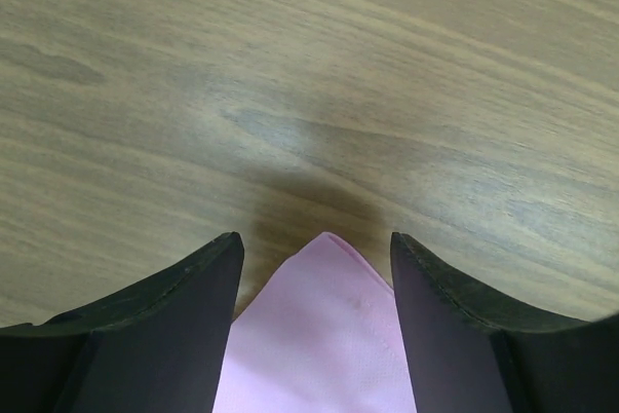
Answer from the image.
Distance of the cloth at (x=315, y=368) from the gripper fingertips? The cloth is located 6.7 centimeters from the end effector's fingertips.
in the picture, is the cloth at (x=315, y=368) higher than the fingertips No.
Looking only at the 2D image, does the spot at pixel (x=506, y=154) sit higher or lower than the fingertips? The spot at pixel (x=506, y=154) is higher in the 2D image.
